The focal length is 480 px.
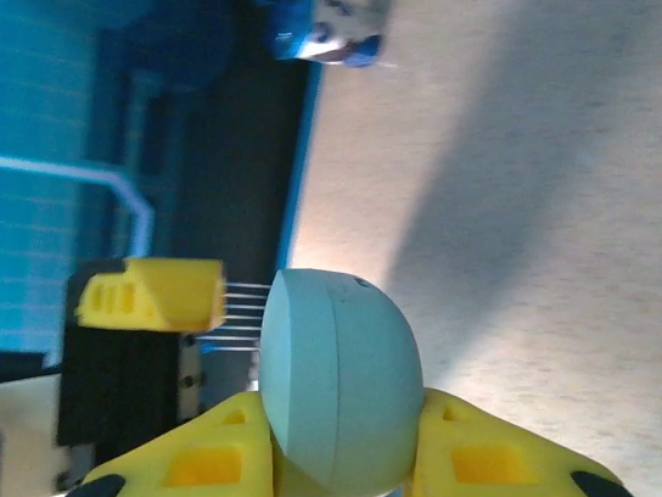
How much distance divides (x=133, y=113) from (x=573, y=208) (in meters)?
0.585

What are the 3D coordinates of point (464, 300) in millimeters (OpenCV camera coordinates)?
(102, 40, 366)

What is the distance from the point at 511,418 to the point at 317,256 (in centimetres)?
36.0

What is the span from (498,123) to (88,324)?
0.301m

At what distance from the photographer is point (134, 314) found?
165 millimetres

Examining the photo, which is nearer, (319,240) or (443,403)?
(443,403)

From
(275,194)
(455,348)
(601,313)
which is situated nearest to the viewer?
(601,313)

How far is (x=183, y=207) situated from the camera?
2.333 feet

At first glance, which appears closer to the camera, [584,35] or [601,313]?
[601,313]

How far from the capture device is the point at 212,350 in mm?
775

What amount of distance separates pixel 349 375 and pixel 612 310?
0.236 m

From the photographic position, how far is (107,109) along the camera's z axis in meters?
0.645

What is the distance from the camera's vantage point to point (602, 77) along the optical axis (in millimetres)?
277

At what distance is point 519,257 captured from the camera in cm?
32.1

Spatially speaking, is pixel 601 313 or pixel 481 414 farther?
pixel 601 313

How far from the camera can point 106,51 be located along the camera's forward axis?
0.630m

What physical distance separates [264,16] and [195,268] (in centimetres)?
64.3

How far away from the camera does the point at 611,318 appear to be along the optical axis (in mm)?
257

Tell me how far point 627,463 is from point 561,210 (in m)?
0.145

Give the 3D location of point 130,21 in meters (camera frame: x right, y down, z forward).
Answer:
(-0.268, -0.304, 0.634)

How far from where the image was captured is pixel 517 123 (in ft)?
1.097

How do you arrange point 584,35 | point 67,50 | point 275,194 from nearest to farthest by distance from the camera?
point 584,35 → point 67,50 → point 275,194

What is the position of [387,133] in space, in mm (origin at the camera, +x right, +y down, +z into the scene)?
(59, -120, 497)
